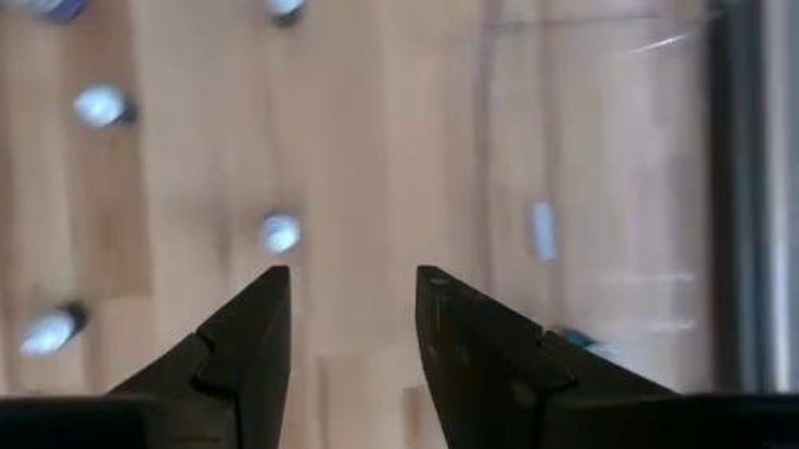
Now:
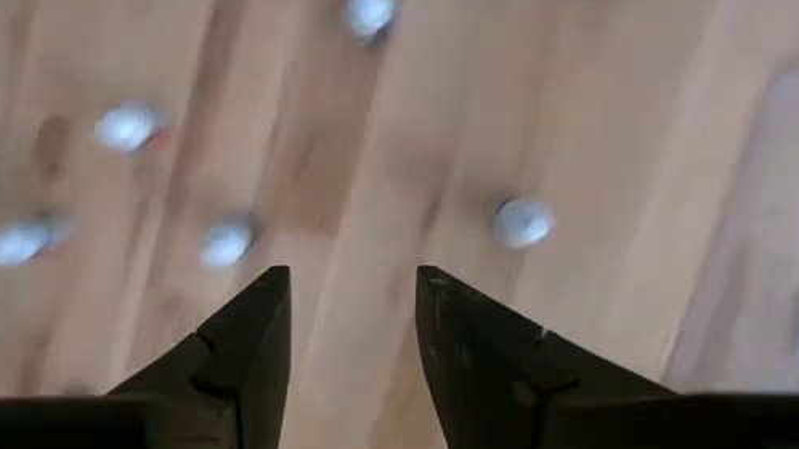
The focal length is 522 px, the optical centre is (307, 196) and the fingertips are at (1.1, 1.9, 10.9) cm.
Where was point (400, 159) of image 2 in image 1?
[183, 211]
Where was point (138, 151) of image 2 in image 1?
out of view
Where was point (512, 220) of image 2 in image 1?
[269, 235]
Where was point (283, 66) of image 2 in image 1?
[61, 167]
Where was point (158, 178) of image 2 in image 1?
out of view
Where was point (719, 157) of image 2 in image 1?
[428, 132]
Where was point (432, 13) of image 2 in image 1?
[167, 85]
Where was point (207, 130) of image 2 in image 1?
[15, 242]
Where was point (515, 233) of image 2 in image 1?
[273, 244]
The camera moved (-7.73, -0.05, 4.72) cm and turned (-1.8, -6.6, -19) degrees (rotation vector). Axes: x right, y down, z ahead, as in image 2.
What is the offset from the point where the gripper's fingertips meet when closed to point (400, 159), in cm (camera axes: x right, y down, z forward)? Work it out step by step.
Same point in image 1: (183, 211)
Lens distortion: small
Corrected for the turn = (183, 211) rotated by (1.8, 6.6, 19) degrees = (248, 164)
Parallax in x = 248 - 400 = -152 px
Pixels from centre = 248 - 307 = -59 px
Depth = (focal length * move right - pixels from centre * move ahead) / parallax = (522 * (-7.73) - (-59) * 4.72) / (-152) = (-4035.06 - (-278.48)) / (-152) = -3756.58 / (-152) = 24.7 cm
Right of the camera = (x - centre x) * depth / focal length = (400 - 307) * 24.7 / 522 = 4.4 cm
Down from the camera = (y - centre y) * depth / focal length = (159 - 196) * 24.7 / 522 = -1.8 cm
Offset = (right, down, depth) - fingertips = (4.4, -1.8, 24.7) - (1.1, 1.9, 10.9) = (3.3, -3.7, 13.8) cm
Between the fingers? no
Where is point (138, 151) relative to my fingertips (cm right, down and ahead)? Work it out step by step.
Same point in image 1: out of view, so can't triangulate
Depth by eye ~ 26.1 cm
Right of the camera = (x - centre x) * depth / focal length = (138 - 307) * 26.1 / 522 = -8.5 cm
Down from the camera = (y - centre y) * depth / focal length = (151 - 196) * 26.1 / 522 = -2.2 cm
Offset = (right, down, depth) - fingertips = (-8.5, -2.2, 26.1) - (1.1, 1.9, 10.9) = (-9.6, -4.1, 15.2) cm
Between the fingers? no
